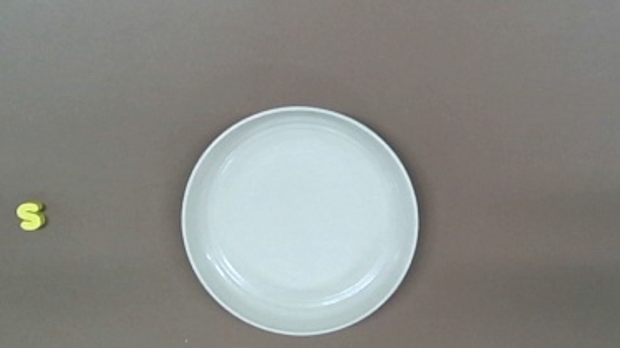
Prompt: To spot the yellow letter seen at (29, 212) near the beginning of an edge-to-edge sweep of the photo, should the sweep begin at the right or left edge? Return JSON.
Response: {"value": "left"}

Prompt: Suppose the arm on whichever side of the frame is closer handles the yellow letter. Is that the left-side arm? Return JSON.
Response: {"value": "yes"}

